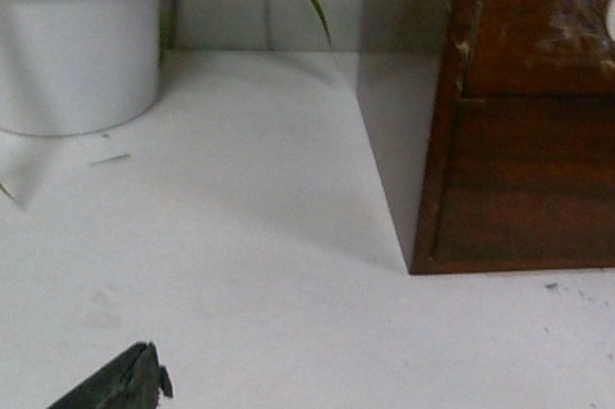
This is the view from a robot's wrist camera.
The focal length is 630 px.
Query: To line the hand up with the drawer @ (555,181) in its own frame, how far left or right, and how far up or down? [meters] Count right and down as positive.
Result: (0.098, 0.070)
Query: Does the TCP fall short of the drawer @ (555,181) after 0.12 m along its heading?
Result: Yes.
